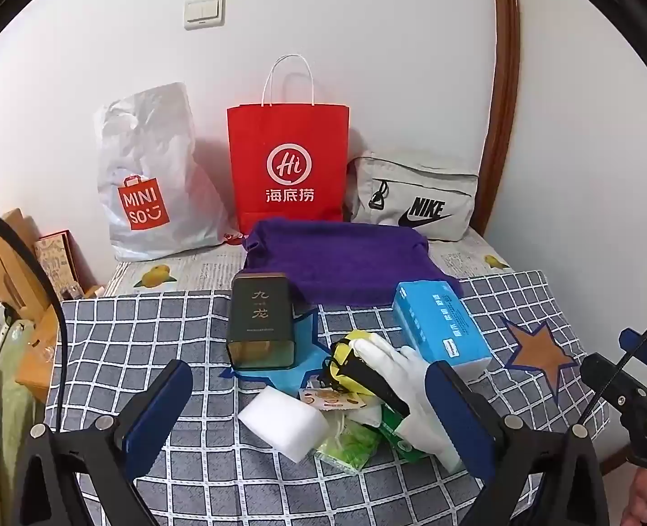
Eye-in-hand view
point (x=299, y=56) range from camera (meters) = 0.502
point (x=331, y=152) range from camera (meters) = 0.512
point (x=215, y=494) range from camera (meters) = 0.187
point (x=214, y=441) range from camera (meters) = 0.236
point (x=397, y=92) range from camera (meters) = 0.591
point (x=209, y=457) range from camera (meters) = 0.220
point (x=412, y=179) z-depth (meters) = 0.578
